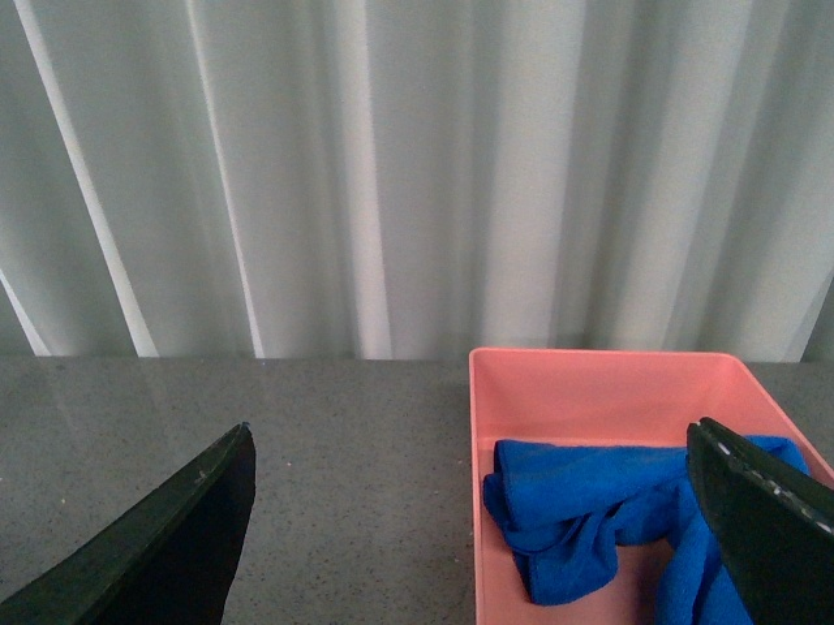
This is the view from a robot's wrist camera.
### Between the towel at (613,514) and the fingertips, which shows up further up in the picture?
In the picture, the fingertips appear further up.

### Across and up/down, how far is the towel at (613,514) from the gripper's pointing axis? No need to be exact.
The gripper should go 13 centimeters to the right and 24 centimeters down.

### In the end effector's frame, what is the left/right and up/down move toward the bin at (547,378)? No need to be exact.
Aligning the claw with the bin at (547,378) in the tool frame takes 12 centimeters to the right and 23 centimeters down.

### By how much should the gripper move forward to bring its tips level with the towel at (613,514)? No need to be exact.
18 centimeters forward.

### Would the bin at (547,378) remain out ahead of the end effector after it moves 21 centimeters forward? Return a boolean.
True

